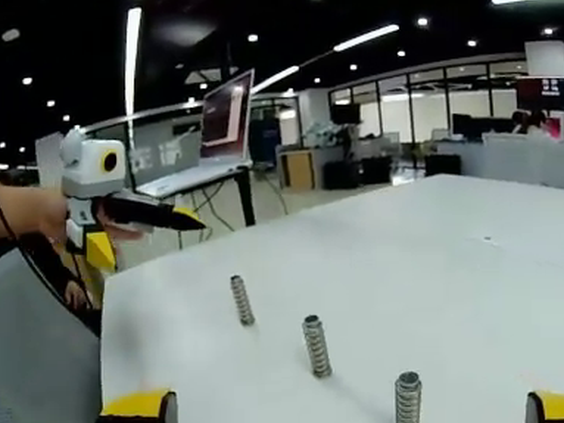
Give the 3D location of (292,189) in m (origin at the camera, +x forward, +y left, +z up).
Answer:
(5.406, -0.173, 0.384)

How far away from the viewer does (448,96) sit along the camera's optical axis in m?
4.793

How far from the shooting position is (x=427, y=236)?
50.7 centimetres

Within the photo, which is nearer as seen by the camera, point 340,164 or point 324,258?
point 324,258

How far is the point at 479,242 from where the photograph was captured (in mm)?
443

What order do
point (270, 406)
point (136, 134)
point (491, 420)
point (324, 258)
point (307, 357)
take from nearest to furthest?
point (491, 420)
point (270, 406)
point (307, 357)
point (324, 258)
point (136, 134)

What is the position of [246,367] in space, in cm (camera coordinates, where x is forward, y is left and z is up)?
(26.3, 3.7, -14.2)

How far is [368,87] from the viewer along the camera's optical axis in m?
5.766

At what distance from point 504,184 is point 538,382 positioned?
3.031ft

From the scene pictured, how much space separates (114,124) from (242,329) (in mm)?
6172

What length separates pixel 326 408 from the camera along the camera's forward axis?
0.196 m

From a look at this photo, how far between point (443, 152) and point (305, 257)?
192.54 inches

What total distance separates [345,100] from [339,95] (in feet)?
0.576

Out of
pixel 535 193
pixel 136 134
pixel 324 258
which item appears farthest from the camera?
pixel 136 134

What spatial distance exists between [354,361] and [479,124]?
5.205 meters

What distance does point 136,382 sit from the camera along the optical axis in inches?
10.28

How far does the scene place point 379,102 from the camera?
5680 mm

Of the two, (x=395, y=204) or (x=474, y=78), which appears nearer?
(x=395, y=204)

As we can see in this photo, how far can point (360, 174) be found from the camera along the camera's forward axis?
5152 mm

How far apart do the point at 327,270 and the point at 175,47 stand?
15.321ft

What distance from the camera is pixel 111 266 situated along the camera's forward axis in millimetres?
244

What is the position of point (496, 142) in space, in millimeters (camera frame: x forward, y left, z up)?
(1034, -847, 321)

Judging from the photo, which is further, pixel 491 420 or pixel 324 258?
pixel 324 258
